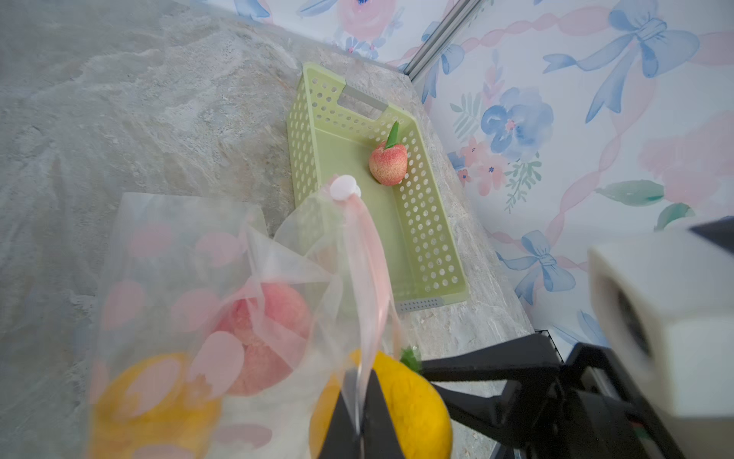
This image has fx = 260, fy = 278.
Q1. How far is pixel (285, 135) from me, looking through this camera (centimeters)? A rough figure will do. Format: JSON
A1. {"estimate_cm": 37}

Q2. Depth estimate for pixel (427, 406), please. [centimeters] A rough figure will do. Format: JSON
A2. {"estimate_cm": 10}

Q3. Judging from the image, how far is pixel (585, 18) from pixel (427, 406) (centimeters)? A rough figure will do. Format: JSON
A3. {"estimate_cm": 70}

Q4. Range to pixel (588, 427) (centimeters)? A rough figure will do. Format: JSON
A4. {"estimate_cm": 10}

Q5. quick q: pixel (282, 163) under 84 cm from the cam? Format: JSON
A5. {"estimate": true}

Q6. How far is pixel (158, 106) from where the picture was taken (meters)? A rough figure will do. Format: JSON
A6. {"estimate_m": 0.28}

